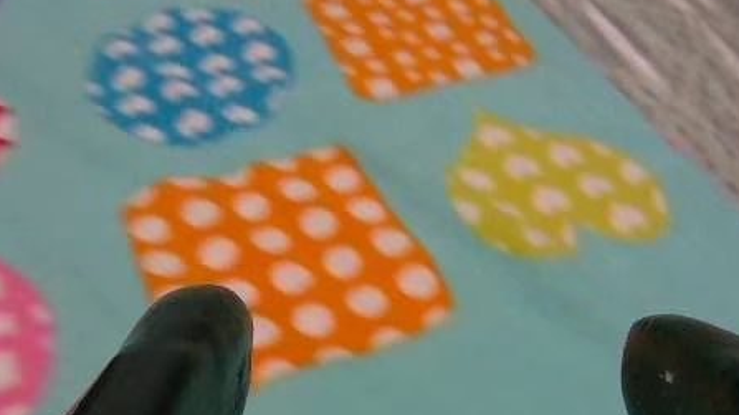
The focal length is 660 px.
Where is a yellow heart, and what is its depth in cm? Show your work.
Pixel: (526, 184)
Opposite edges: (450, 170), (666, 226)
Apparent size = √((666 - 450)² + (226 - 170)²) = 223 px
Physical size ≈ 12.3 cm
Depth = focal length · physical size / apparent size = 660 · 12.3 / 223 = 36.4 cm
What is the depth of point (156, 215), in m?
0.34
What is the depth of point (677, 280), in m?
0.34
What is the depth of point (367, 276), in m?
0.33
